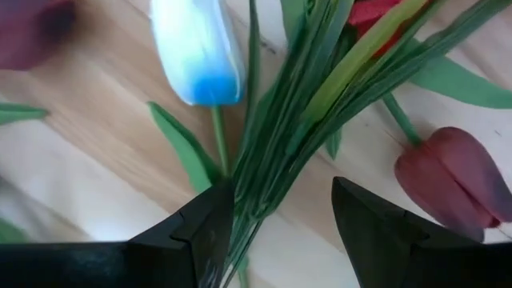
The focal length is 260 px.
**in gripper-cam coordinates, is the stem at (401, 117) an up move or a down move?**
up

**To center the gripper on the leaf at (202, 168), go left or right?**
left

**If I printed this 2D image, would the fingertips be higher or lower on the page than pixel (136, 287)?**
higher

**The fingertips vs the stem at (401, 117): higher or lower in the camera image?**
lower

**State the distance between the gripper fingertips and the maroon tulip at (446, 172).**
roughly 2.6 inches

